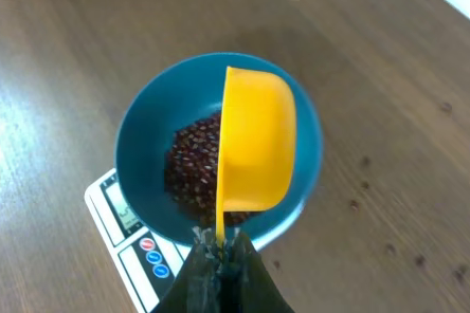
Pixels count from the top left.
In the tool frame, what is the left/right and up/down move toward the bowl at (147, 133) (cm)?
The gripper should go 7.8 cm to the left and 7.3 cm down.

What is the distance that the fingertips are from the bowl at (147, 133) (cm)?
24.3 cm from the fingertips.

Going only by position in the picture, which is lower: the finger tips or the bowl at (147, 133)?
The finger tips are lower in the picture.

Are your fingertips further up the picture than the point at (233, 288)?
Yes.

